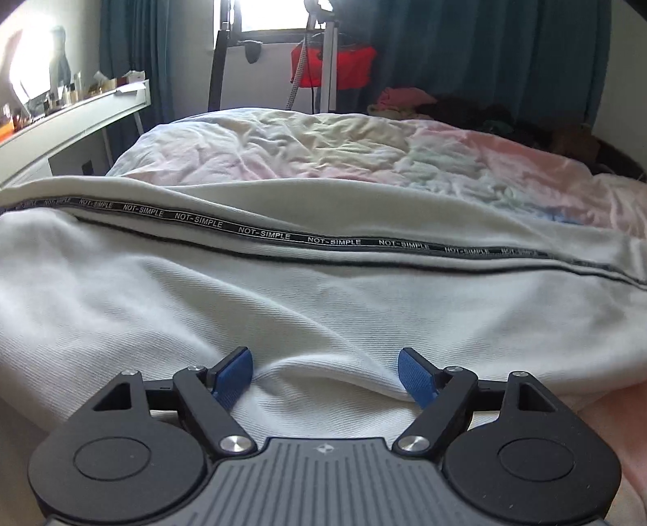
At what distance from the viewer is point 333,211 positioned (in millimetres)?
230

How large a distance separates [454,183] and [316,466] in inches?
17.32

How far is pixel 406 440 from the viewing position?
5.9 cm

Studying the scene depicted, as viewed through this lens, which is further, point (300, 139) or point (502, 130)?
point (502, 130)

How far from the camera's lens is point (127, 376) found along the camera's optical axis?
8.0 cm

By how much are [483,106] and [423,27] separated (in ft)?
1.623

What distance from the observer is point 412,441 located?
58 millimetres

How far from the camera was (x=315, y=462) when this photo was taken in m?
0.054

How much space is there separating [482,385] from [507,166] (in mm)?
527

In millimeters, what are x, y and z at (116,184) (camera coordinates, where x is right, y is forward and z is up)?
(-186, 221, 72)

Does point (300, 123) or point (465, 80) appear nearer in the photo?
point (300, 123)

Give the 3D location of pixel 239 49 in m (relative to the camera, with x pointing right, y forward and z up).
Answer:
(-0.464, 1.331, 1.178)

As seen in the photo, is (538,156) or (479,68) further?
(479,68)

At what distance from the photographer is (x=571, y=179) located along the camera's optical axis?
1.570 feet

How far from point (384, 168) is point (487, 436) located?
418 millimetres

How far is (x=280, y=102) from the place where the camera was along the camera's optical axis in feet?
4.999

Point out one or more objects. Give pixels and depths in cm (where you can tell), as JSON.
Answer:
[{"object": "white garment", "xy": [282, 308]}, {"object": "red cloth", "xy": [348, 68], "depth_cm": 104.8}, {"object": "black printed tape", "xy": [262, 233]}, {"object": "bed", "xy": [323, 153], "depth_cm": 44.7}, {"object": "white desk", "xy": [75, 117]}]

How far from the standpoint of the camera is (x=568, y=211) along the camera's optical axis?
0.399 metres
